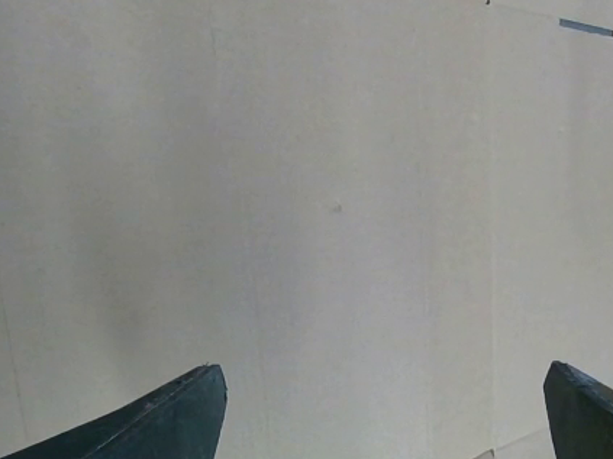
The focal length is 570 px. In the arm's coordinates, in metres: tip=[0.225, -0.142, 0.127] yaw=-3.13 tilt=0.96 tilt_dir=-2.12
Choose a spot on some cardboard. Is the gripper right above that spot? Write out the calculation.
Cardboard: at (328, 180)
Spot straight below the gripper: (223, 328)
Offset right in the picture: about 0.051 m
Offset up in the picture: about 0.064 m
Picture right, in the arm's axes = (cos(yaw), sin(yaw)) = (cos(-3.13), sin(-3.13)) = (-1.000, -0.012)
Picture up, in the arm's axes = (-sin(yaw), cos(yaw)) = (0.012, -1.000)
Move = offset right * picture right + offset up * picture up = 0.051 * (-1.000, -0.012) + 0.064 * (0.012, -1.000) = (-0.050, -0.065) m
Goal = tip + move = (0.225, -0.142) + (-0.050, -0.065) = (0.175, -0.207) m
Distance to move = sqrt((-0.050)^2 + (-0.065)^2) = 0.082 m
Lined up (within 0.02 m)? 0.082 >= 0.02, so no
